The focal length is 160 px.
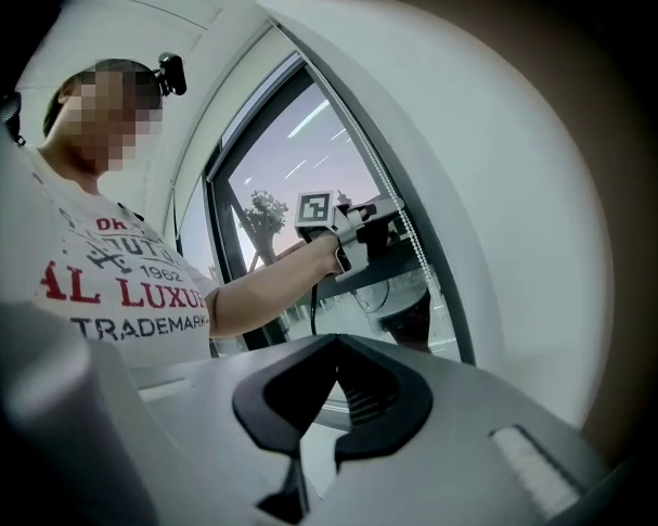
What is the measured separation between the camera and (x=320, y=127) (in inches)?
17.00

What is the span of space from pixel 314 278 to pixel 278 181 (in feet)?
1.538

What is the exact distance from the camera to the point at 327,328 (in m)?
0.566

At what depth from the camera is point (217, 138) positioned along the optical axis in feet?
2.071

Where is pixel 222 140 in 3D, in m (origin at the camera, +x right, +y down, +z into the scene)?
(-0.565, -0.631, 0.649)

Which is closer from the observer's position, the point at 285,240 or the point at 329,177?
the point at 329,177

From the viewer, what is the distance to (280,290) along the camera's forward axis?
26.8 centimetres

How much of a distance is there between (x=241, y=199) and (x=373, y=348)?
32.30 inches

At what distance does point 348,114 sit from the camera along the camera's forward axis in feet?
1.117

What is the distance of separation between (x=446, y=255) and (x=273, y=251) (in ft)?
1.827

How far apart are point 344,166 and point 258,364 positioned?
18.93 inches

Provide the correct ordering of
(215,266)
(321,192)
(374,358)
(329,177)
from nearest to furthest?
1. (374,358)
2. (321,192)
3. (329,177)
4. (215,266)

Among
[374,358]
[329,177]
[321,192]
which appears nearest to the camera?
[374,358]

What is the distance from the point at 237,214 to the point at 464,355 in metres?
0.956

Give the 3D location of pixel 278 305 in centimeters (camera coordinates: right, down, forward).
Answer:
(-8.8, 7.3, 27.3)

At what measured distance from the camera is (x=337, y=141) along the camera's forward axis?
0.411 metres

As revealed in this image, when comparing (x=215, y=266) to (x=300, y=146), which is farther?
(x=215, y=266)

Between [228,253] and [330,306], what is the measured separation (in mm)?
589

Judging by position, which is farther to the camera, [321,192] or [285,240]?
[285,240]

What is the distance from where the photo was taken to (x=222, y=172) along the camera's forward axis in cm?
73.2

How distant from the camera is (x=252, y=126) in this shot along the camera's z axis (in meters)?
0.573

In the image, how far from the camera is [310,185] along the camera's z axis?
48.8 centimetres

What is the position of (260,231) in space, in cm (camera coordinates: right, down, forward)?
(-28.1, -12.8, 64.1)
